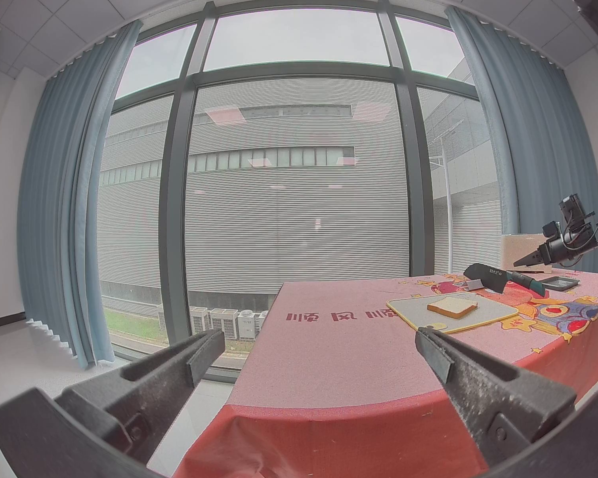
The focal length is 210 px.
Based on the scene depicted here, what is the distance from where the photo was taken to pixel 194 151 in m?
1.229

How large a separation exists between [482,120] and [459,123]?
10.23 inches

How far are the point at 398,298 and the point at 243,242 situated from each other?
0.942 meters

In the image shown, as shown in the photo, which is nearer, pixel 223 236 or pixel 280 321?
pixel 280 321

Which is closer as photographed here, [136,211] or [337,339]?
[337,339]

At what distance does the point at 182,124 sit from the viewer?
3.732 ft

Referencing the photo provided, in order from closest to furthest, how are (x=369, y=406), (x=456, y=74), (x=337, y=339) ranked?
(x=369, y=406) < (x=337, y=339) < (x=456, y=74)

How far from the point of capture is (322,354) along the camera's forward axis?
283mm

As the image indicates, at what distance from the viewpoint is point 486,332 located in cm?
26.1

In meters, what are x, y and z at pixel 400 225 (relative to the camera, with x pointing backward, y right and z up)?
(-1.177, 0.618, 0.077)

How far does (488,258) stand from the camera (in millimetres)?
1104

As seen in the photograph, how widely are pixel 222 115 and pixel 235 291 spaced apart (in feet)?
3.768

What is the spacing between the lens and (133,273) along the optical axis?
122.4 cm

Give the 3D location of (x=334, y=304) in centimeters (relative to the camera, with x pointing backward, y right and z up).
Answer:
(-50.7, 8.8, -16.5)

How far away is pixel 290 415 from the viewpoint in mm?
168

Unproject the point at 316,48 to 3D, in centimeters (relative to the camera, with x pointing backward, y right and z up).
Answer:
(-114.6, 10.5, 137.2)

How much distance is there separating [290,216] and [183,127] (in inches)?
36.01

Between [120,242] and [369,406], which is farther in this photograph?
[120,242]

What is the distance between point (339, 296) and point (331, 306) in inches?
3.28

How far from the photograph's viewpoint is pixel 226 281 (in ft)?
4.075

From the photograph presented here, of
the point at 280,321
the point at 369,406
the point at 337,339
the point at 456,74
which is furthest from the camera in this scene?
the point at 456,74

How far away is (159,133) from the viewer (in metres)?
1.182

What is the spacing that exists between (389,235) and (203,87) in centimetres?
163.6
